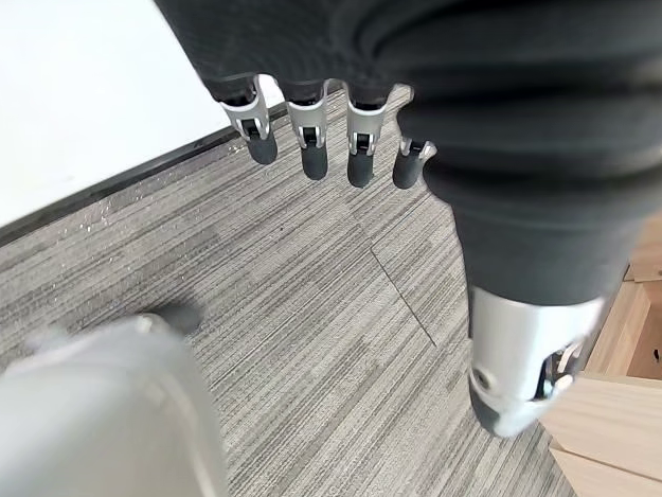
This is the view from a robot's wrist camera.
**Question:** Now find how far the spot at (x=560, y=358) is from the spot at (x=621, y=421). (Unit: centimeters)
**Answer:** Close to 89.4cm.

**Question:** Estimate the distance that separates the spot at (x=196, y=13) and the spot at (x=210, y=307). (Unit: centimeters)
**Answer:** I get 55.9cm.

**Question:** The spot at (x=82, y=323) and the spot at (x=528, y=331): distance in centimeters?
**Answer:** Close to 59.6cm.

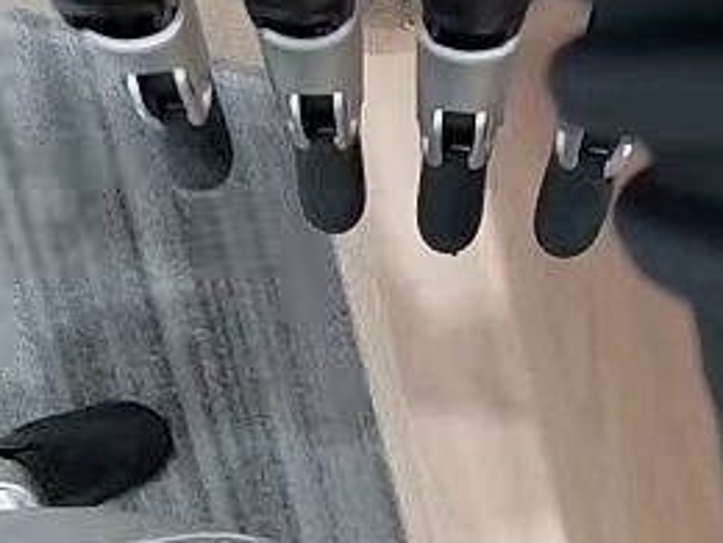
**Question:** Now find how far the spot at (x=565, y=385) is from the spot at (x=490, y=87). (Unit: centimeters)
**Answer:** Close to 52.1cm.

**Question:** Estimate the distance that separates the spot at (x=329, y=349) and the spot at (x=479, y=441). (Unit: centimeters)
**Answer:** I get 13.8cm.

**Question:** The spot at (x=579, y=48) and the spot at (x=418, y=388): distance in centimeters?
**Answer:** Close to 56.9cm.

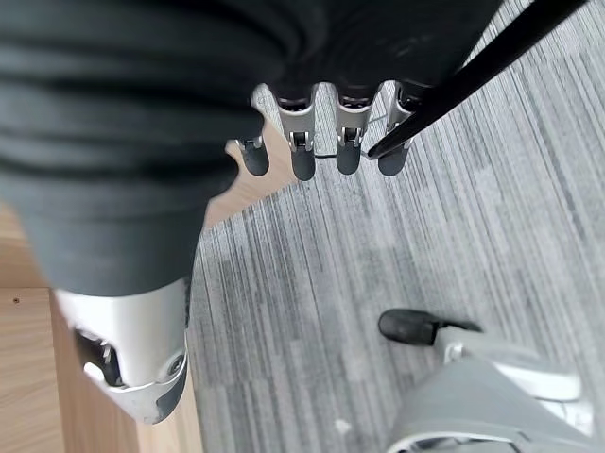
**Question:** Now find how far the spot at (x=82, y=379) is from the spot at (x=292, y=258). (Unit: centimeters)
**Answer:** Close to 57.7cm.

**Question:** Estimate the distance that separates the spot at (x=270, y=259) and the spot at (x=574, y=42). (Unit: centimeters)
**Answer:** I get 74.2cm.

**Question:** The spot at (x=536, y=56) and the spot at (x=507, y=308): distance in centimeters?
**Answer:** Close to 49.6cm.

